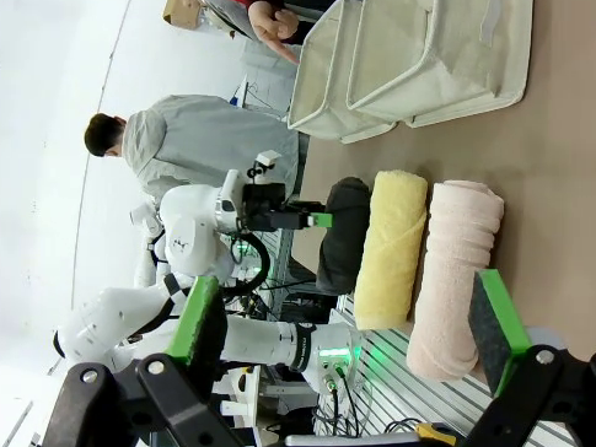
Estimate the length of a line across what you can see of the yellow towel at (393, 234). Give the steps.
Real size ≈ 21.8 cm
Edges: (377, 327), (405, 171)
Size in the image = √((405 - 377)² + (327 - 171)²) = 158 px
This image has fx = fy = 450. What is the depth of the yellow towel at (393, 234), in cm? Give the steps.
Depth = focal length × real size / size in the image = 450 × 21.8 / 158 = 62.1 cm
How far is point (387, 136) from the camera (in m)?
0.81
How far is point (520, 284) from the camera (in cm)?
43.1
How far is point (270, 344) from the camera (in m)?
1.02
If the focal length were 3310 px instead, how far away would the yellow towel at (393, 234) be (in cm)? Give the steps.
Depth = focal length × real size / size in the image = 3310 × 21.8 / 158 = 456.7 cm
